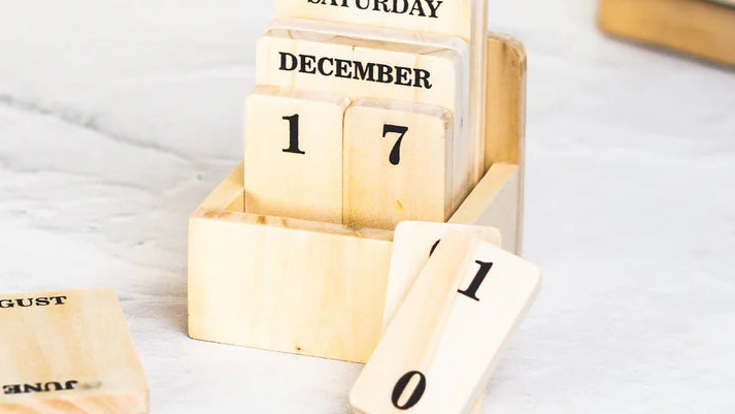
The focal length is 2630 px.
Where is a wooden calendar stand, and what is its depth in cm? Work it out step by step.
Pixel: (336, 259)
Endpoints: (191, 333), (522, 138)
Span in pixels = √((522 − 191)² + (333 − 138)²) = 384 px
Real span ≈ 12.5 cm
Distance = focal length × real span / span in pixels = 2630 × 12.5 / 384 = 85.6 cm
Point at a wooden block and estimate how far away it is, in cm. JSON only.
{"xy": [28, 358], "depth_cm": 83.0}
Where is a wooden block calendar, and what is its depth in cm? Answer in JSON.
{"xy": [383, 166], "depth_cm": 84.8}
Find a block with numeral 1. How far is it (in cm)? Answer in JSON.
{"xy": [444, 341], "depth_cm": 80.6}
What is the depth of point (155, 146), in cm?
104.8
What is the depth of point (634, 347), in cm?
88.0
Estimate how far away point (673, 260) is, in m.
0.946
